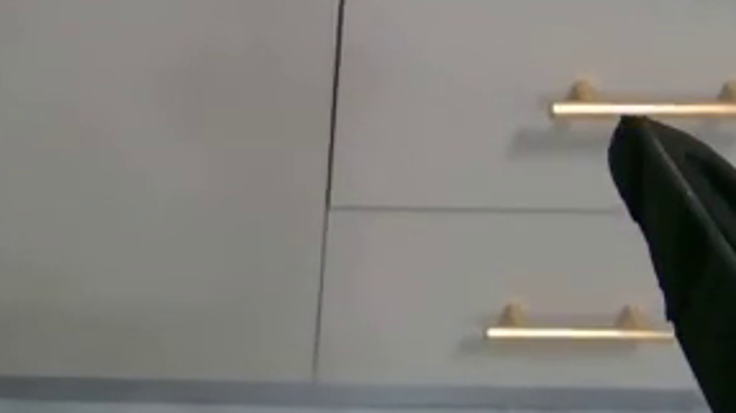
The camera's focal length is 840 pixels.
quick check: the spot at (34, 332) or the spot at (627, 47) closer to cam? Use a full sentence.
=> From the camera's viewpoint, the closer of the spot at (34, 332) and the spot at (627, 47) is the spot at (627, 47).
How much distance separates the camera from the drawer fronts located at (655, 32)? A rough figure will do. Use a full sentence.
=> The photo places the drawer fronts located at (655, 32) at a depth of 0.50m.
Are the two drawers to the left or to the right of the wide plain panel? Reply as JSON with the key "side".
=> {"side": "right"}
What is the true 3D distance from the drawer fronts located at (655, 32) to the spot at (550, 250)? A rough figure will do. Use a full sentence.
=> Taking depth into account, the drawer fronts located at (655, 32) and the spot at (550, 250) are 0.17m apart.
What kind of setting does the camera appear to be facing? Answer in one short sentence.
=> It is facing a pale grey cabinet front with gold-coloured bar handles.
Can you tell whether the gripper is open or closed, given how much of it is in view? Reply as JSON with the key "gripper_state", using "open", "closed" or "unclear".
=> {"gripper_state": "unclear"}
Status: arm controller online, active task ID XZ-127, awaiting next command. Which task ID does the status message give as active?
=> XZ-127
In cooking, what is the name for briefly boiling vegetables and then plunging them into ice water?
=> Blanching
